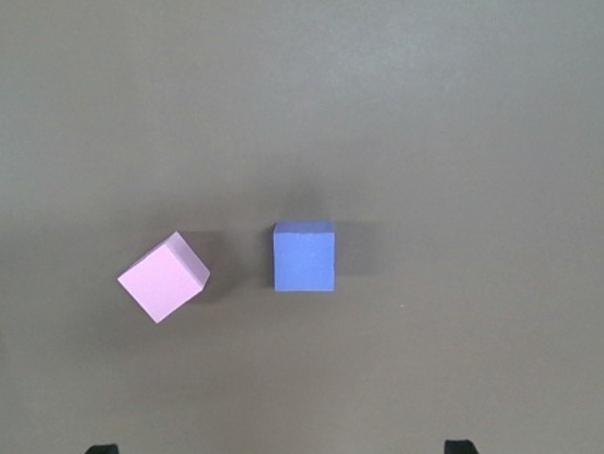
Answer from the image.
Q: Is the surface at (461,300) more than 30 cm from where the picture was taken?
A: Yes
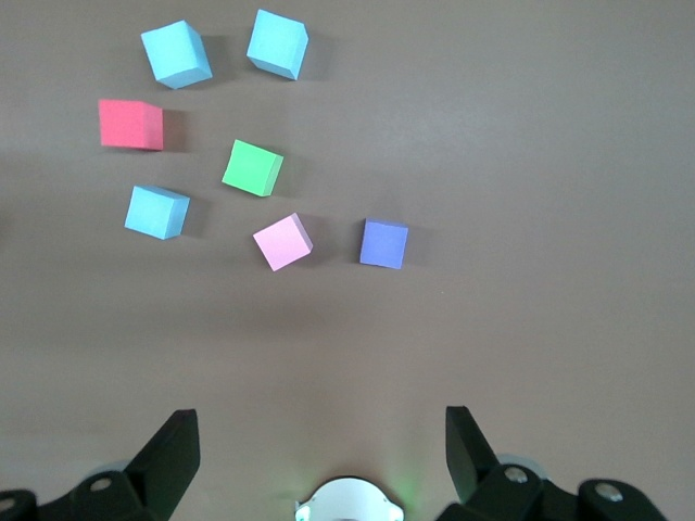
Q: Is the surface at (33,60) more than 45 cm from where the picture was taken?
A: Yes
